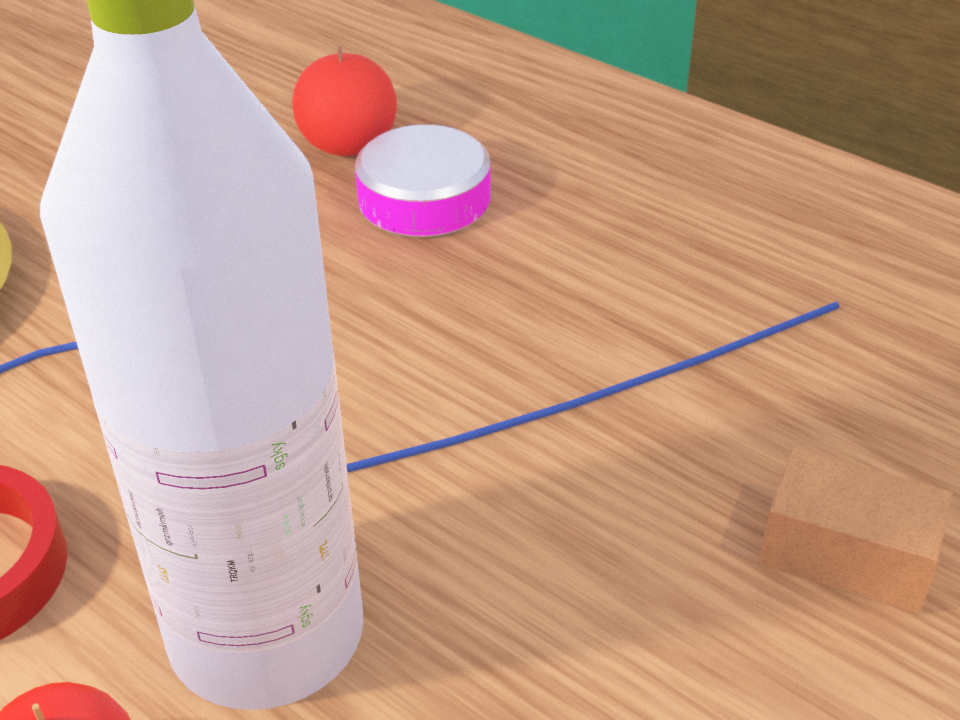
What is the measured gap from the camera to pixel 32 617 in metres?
0.572

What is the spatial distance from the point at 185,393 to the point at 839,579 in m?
0.318

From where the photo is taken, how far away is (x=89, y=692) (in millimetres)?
486

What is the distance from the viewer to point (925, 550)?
0.547 meters

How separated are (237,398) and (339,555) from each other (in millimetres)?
113

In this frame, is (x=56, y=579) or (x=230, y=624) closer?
(x=230, y=624)

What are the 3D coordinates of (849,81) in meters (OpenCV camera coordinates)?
(0.647, -0.488, 2.218)

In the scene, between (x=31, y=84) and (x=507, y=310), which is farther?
(x=31, y=84)

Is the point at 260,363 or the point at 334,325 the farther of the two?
the point at 334,325

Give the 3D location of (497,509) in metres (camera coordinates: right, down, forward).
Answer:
(0.009, 0.073, 0.619)

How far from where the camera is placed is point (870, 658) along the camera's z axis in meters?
0.551

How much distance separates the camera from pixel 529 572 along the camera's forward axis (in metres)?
0.589

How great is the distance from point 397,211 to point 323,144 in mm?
96

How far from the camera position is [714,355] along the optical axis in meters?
0.698

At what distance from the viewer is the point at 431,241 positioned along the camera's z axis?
0.786 m

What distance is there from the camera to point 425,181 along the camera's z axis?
773 millimetres

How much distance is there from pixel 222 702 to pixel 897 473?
13.55 inches
